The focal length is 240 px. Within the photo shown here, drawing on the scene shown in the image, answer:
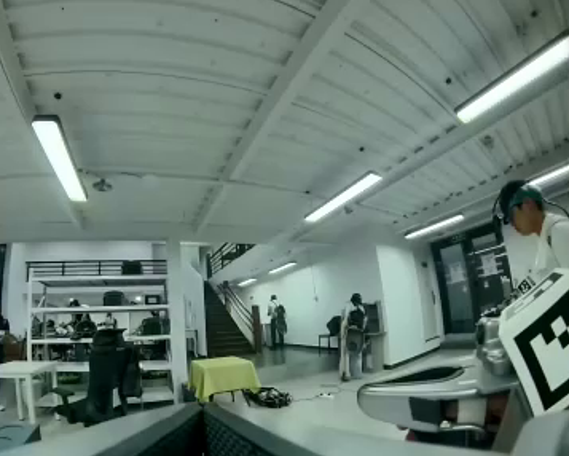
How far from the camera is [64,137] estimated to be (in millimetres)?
1300

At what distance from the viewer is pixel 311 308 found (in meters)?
5.686

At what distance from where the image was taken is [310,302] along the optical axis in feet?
18.842

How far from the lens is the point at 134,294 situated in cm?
358.2

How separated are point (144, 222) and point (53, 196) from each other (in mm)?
1509

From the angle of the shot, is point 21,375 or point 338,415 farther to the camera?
point 338,415

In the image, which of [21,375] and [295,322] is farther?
[295,322]

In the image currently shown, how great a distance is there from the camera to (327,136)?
2.673m

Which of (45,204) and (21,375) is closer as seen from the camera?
(21,375)

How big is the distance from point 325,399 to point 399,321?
2559 mm

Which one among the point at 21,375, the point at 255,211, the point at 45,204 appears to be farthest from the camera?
the point at 255,211

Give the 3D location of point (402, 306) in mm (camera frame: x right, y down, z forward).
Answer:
(2516, 1500, 4911)

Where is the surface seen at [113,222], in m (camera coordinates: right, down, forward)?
(-2.681, -0.215, 3.264)

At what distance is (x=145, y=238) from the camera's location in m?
3.475

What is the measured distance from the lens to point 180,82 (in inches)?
66.35

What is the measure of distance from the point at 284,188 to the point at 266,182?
1.013 feet

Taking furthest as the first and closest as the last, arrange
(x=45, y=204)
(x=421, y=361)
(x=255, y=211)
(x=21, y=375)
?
(x=421, y=361) → (x=255, y=211) → (x=45, y=204) → (x=21, y=375)

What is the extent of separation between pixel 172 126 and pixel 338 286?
179.90 inches

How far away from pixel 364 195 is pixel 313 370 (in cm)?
337.1

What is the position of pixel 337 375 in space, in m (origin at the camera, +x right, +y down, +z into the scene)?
(1.122, 2.622, 4.045)

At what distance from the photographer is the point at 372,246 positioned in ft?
16.636

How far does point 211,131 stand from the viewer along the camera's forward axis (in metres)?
2.256

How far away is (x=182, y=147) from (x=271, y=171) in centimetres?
114.5
